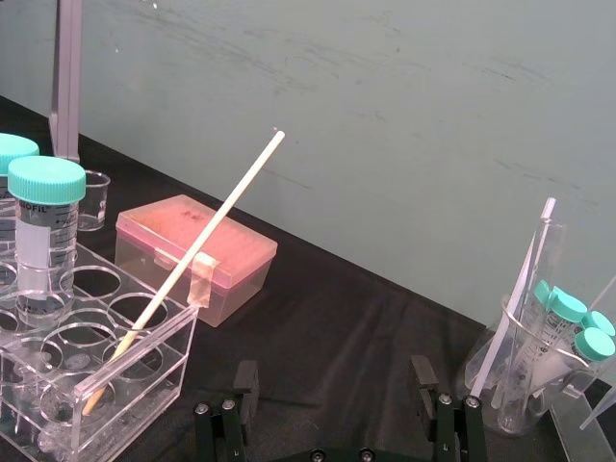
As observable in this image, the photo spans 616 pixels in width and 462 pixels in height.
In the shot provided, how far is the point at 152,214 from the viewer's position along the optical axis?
12.96 inches

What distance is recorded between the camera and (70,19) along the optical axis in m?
0.425

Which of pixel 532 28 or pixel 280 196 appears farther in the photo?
pixel 280 196

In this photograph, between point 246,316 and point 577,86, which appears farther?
point 577,86

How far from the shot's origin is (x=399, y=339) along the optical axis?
384mm

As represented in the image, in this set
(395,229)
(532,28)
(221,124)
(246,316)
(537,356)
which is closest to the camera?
(537,356)

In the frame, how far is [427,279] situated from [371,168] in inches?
9.66

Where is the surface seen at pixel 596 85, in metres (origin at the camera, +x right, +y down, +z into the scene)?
(0.432, -0.231, 0.571)

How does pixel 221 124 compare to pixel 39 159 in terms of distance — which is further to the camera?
pixel 221 124

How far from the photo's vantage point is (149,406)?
22.7cm

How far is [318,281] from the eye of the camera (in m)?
0.429

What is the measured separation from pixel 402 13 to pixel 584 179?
0.404m

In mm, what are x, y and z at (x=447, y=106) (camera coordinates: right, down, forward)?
(231, -223, 644)

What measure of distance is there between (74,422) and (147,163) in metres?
0.816

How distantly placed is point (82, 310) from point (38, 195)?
74 mm

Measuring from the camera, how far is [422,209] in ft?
2.335

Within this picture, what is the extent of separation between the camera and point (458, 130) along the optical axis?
2.133 feet

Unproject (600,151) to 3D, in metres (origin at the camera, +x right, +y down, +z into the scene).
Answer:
(0.456, -0.135, 0.594)

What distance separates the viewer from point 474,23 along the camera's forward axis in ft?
1.952

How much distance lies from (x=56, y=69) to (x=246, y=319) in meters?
0.420

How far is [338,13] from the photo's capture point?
0.654 meters

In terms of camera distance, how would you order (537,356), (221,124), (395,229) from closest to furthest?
(537,356) < (395,229) < (221,124)

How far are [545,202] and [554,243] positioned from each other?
431 mm
